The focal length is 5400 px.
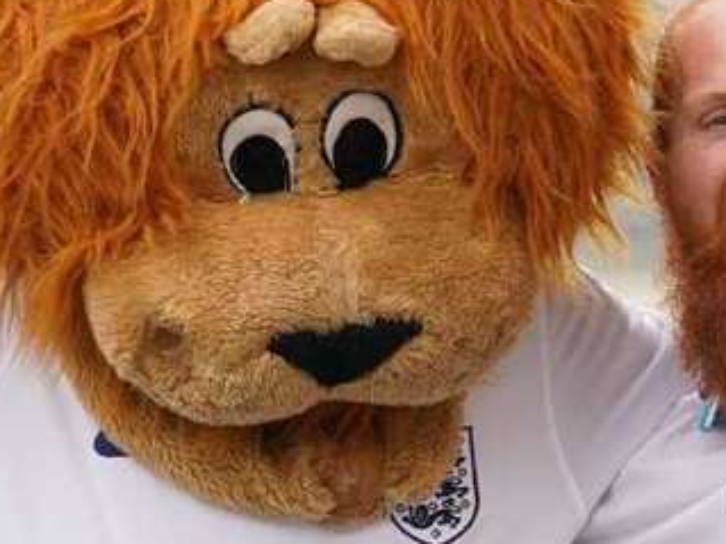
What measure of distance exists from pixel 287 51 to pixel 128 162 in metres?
0.22

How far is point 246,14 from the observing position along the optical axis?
19.8 ft

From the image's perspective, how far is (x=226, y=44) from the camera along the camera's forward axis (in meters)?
6.06

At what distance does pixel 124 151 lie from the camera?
19.9 feet

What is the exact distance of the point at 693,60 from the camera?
22.2 feet

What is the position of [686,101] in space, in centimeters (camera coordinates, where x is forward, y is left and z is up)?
(673, -40, 21)

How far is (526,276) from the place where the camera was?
632 centimetres

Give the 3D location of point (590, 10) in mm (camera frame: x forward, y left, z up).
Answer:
(6371, -269, 309)

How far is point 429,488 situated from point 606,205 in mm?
414

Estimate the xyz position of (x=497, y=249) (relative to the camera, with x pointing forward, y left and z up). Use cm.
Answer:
(624, -16, 3)

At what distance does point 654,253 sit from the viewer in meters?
6.98

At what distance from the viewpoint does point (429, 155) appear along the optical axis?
6.27 metres

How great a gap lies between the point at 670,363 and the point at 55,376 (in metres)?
0.92

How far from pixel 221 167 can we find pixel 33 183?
0.22 metres

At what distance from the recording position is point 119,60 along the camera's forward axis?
6.06m

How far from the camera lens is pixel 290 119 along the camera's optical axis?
20.2ft

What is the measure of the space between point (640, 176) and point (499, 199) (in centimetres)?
40

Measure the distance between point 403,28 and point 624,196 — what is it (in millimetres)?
607
